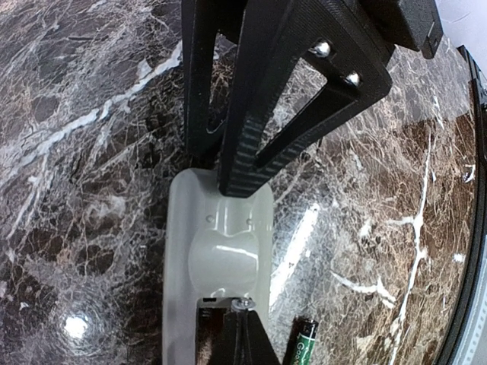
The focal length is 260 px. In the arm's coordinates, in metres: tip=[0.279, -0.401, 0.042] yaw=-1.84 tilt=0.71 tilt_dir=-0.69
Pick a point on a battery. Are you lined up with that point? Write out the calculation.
Battery: pixel (307, 326)
Spot straight below the gripper: (234, 315)
Error right in the image ≈ 0.044 m
Error up in the image ≈ -0.016 m
Image right, in the arm's axes = (cos(yaw), sin(yaw)) = (cos(-1.84), sin(-1.84)) = (-0.266, -0.964)
Image up, in the arm's axes = (-sin(yaw), cos(yaw)) = (0.964, -0.266)
Move = error right * image right + error up * image up = 0.044 * (-0.266, -0.964) + (-0.016) * (0.964, -0.266) = (-0.027, -0.038) m
Goal = tip + move = (0.279, -0.401) + (-0.027, -0.038) = (0.252, -0.439) m
Length of the move = sqrt((-0.027)^2 + (-0.038)^2) = 0.047 m
Lined up (within 0.02 m)? 0.047 >= 0.02, so no
